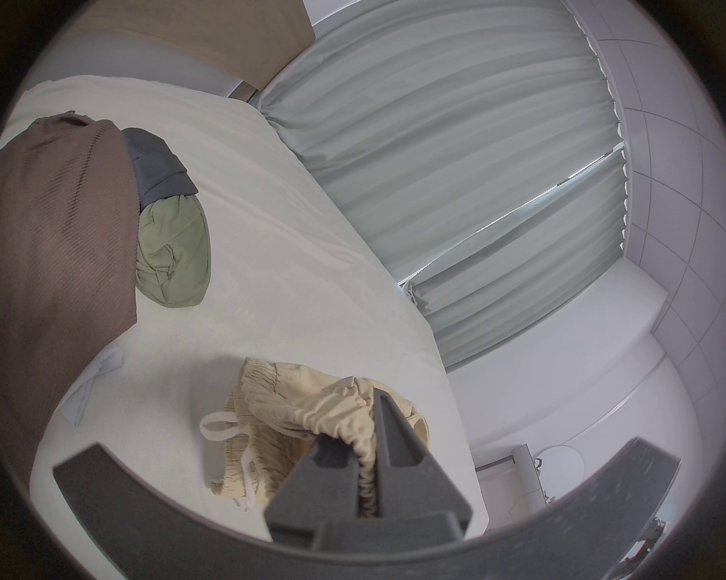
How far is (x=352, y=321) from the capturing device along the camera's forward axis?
1.599 ft

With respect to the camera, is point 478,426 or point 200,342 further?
point 478,426

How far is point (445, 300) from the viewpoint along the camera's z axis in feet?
4.837

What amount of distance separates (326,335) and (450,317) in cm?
150.1

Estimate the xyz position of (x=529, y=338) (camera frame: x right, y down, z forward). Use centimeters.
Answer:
(175.5, 50.4, 164.4)

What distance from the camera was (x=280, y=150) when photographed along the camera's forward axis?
70.0cm

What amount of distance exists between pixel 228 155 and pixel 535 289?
217.0cm

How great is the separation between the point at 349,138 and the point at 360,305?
84.3cm

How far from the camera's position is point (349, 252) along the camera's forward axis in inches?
30.50

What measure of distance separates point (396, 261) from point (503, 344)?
157.6cm

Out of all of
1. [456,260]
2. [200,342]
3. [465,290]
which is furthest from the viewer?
[465,290]

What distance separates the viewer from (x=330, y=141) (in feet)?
2.741

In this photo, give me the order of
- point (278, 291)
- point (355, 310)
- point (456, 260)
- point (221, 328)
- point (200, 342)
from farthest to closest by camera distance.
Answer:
point (456, 260)
point (355, 310)
point (278, 291)
point (221, 328)
point (200, 342)

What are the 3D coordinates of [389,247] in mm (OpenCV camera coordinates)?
(167, -279, 1232)

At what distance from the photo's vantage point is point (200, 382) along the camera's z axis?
14.8cm

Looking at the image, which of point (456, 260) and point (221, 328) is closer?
point (221, 328)

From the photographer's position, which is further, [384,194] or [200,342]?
[384,194]

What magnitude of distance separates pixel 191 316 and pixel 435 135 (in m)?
1.206

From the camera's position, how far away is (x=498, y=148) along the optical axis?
83.1 cm

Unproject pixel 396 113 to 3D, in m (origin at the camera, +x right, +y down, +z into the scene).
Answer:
(0.165, -0.884, 0.759)

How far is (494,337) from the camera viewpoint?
1.732m

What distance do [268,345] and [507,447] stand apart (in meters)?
2.458

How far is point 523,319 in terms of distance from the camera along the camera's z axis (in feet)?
5.264
